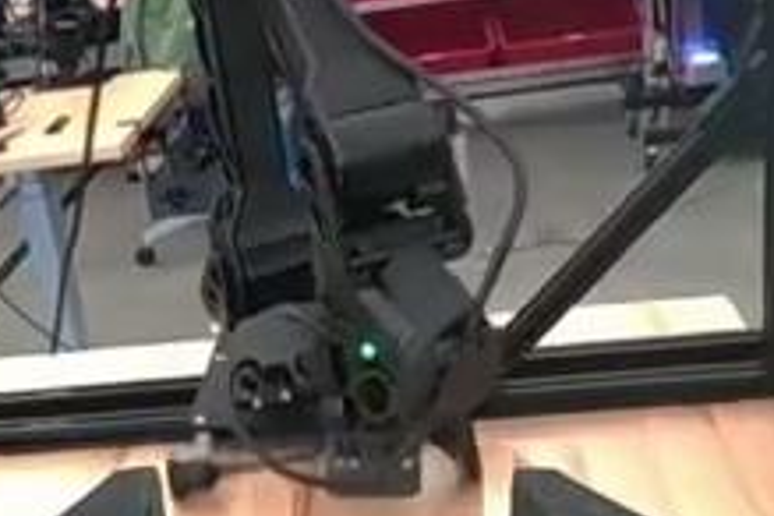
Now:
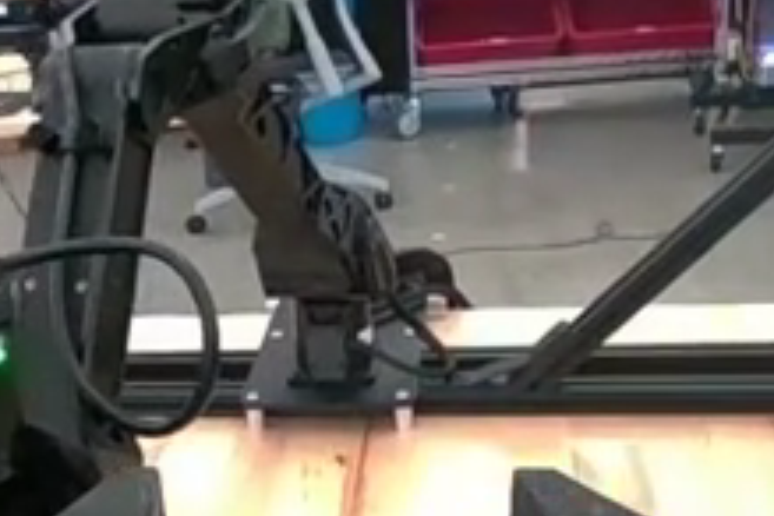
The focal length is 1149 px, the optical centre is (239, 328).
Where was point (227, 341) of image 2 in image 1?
[175, 367]
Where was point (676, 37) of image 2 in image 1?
[605, 42]
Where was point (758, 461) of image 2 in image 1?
[690, 448]
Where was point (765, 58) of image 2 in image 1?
[691, 57]
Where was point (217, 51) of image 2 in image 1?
moved
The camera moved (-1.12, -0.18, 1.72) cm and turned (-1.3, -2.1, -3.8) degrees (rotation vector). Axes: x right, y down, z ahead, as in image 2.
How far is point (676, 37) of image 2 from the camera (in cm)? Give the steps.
Same point in image 1: (605, 42)
Lens distortion: small
Corrected for the turn = (605, 42) rotated by (1.3, 2.1, 3.8) degrees = (674, 37)
Parallax in x = 674 - 676 = -2 px, too small to triangulate
Depth ≈ 442.5 cm
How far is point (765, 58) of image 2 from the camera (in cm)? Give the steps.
Same point in image 1: (691, 57)
Lens distortion: small
Corrected for the turn = (691, 57) rotated by (1.3, 2.1, 3.8) degrees = (761, 58)
Parallax in x = 761 - 765 = -4 px, too small to triangulate
Depth ≈ 415.0 cm
